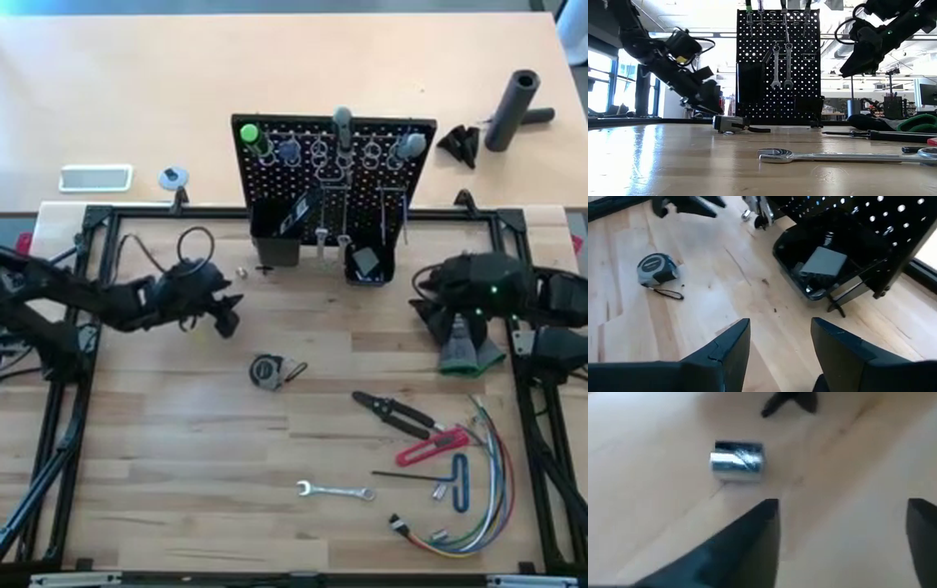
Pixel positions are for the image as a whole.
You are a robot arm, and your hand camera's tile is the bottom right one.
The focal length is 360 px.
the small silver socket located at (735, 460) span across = 2.2cm
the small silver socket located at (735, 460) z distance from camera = 14.8cm
